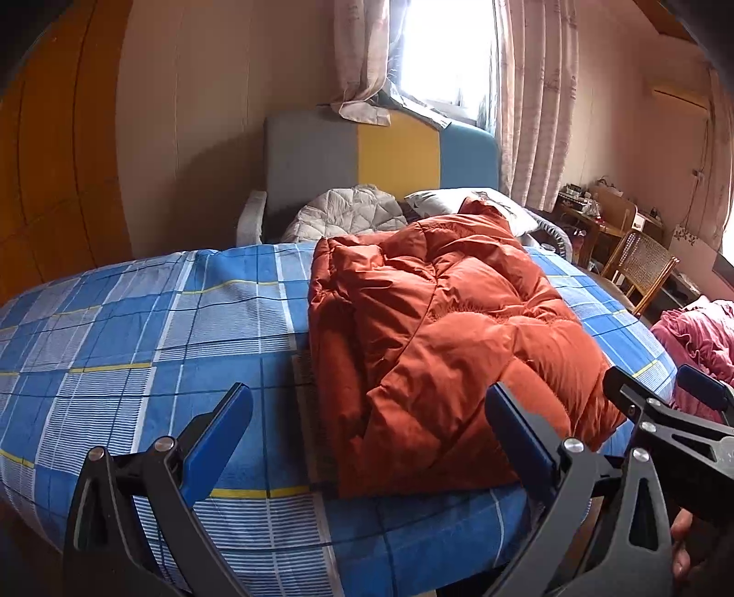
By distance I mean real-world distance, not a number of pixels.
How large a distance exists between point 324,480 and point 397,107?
1351 millimetres

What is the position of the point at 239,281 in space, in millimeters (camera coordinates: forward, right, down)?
(414, -202, -42)

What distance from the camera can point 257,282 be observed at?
42.0 cm

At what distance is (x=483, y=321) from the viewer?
170mm

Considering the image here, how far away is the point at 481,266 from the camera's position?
0.251 meters

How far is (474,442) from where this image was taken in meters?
0.137

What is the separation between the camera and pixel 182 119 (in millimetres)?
966

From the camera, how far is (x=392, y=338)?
163 millimetres

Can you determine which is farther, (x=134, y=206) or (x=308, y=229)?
(x=134, y=206)

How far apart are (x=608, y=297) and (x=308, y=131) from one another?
116.5 centimetres

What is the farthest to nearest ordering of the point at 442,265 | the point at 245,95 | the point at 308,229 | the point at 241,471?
the point at 245,95 > the point at 308,229 > the point at 442,265 > the point at 241,471

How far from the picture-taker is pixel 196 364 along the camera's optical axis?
0.267m

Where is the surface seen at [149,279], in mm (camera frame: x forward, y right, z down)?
(393, -388, -50)

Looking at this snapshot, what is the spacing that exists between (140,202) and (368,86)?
133.2 cm

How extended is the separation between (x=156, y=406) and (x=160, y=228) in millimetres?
1490

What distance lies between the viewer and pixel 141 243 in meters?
1.228

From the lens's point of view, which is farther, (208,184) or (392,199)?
(208,184)
